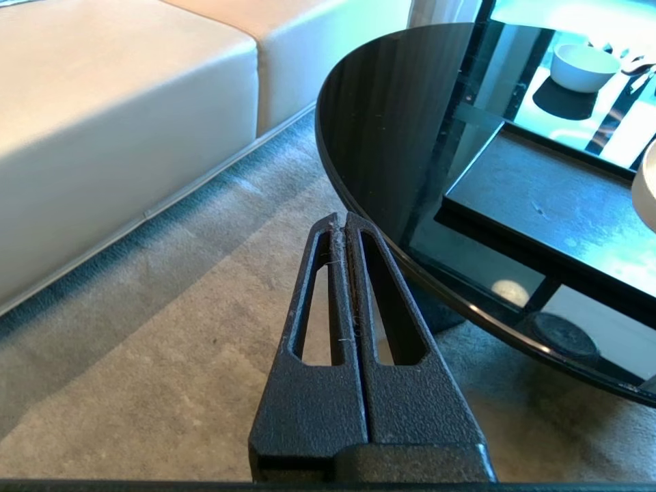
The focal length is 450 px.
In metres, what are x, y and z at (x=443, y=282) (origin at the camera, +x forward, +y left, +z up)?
(0.488, -0.125, -0.040)

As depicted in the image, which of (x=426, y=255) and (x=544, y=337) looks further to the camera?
(x=426, y=255)

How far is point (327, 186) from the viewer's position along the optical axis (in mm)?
1310

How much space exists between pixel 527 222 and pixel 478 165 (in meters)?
0.12

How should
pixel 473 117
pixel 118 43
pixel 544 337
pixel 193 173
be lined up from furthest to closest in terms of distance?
pixel 193 173 → pixel 118 43 → pixel 473 117 → pixel 544 337

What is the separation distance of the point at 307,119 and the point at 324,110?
0.85 metres

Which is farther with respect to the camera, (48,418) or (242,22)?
(242,22)

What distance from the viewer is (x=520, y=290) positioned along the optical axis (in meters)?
0.49

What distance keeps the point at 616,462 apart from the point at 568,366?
578 millimetres

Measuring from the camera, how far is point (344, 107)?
73.5cm

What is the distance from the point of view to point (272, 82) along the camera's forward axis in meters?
1.12

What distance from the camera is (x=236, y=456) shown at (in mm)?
755

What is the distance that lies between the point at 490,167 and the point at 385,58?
0.37 metres

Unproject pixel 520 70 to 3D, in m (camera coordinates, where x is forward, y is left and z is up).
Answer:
(0.913, -0.385, 0.352)

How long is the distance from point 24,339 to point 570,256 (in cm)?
96.6

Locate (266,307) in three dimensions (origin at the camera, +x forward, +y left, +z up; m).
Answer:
(1.000, 0.139, -0.139)

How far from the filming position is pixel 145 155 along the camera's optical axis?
0.85m

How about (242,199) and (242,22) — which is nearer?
(242,22)

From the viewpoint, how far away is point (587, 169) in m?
0.66

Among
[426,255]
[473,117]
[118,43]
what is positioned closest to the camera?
[426,255]

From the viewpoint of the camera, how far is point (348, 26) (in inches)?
50.29

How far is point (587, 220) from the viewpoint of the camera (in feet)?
1.90

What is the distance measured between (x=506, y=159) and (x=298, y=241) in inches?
23.50
